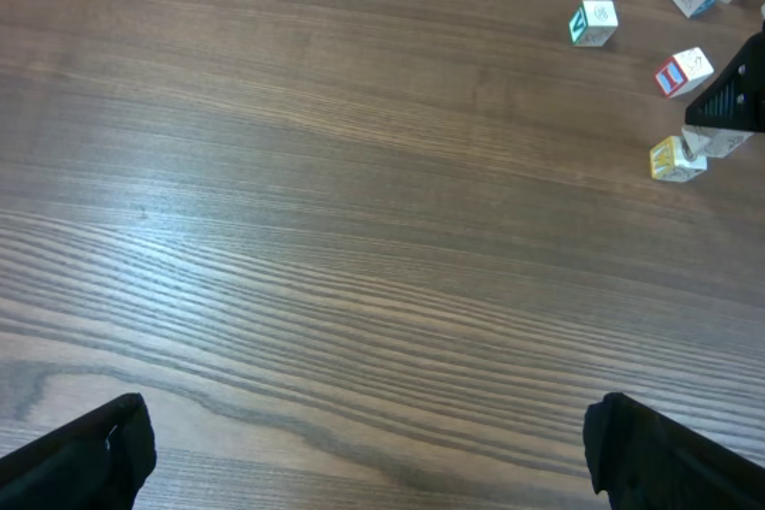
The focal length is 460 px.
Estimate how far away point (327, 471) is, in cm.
33.4
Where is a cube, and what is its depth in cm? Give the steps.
Location: (594, 21)
Edges: (570, 23), (616, 23)
Size in the image = 616 - 570 = 46 px
Real size ≈ 4.2 cm
Depth = focal length * real size / size in the image = 460 * 4.2 / 46 = 42.0 cm
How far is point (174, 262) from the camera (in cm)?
36.5
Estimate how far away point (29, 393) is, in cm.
33.1
